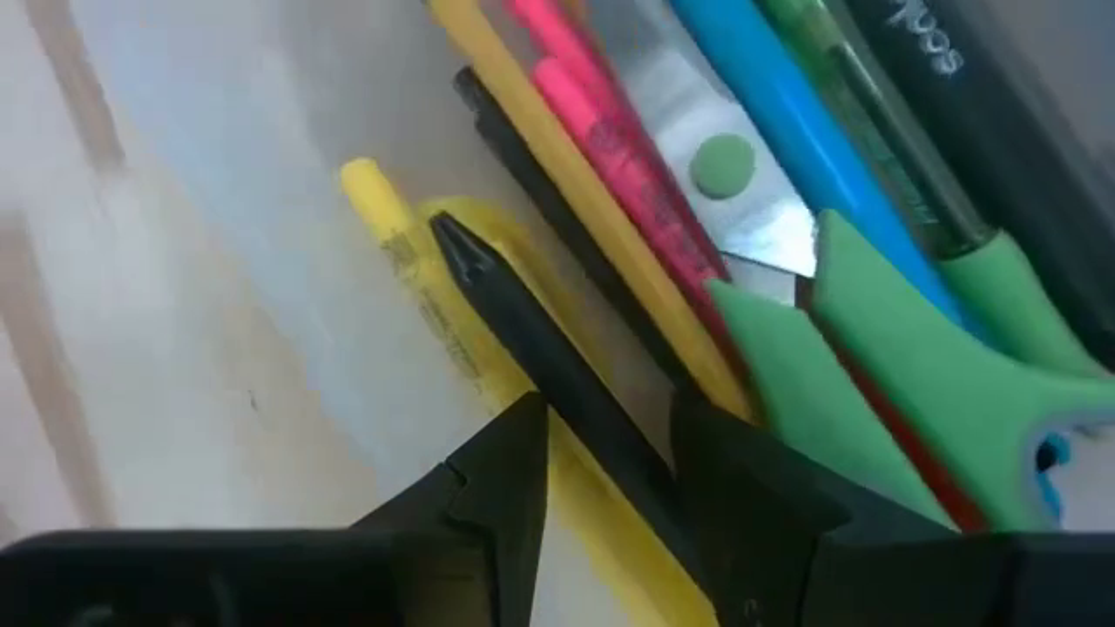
Turned upside down by a half turn, would the image show the blue pen seen at [729, 28] in its left half?
Yes
When shrinking the frame from the right edge only, which survives the crop longest, the black pen seen at [500, 298] or the blue pen seen at [729, 28]?
The black pen
